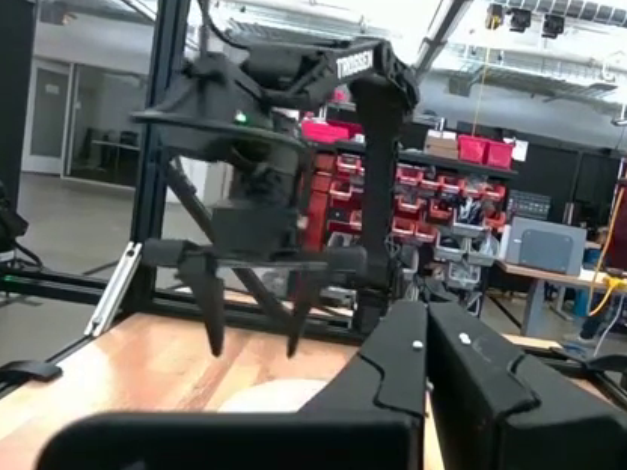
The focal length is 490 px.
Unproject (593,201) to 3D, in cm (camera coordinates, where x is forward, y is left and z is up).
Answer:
(373.1, -229.7, 27.8)

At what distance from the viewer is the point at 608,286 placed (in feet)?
7.073

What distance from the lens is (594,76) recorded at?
4.366 metres

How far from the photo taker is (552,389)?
6.0 cm

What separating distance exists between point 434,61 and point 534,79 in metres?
0.992

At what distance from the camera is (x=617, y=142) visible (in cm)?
443.7

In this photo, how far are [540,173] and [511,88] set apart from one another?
47.60 inches

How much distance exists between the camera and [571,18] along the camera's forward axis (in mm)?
3822

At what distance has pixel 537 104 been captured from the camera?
4.558 m

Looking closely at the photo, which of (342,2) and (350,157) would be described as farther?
(342,2)

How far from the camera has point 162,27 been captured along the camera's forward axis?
73.4 cm

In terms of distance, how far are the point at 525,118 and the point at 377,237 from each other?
450.6 cm

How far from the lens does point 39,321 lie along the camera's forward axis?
2806mm

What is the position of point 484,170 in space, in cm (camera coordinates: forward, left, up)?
(226.7, -82.9, 31.0)

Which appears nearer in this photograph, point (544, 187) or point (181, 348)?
point (181, 348)

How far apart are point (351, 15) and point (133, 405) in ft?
15.411

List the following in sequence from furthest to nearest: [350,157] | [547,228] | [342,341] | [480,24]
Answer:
[480,24] → [350,157] → [547,228] → [342,341]

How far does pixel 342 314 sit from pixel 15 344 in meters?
2.229

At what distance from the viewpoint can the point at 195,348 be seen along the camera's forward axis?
0.687m

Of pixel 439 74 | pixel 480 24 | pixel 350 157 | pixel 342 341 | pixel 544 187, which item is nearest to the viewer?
pixel 342 341

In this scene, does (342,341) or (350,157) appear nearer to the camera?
(342,341)

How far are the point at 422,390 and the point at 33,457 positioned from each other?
0.465 m

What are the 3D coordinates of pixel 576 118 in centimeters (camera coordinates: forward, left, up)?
(449.8, -260.0, 115.7)
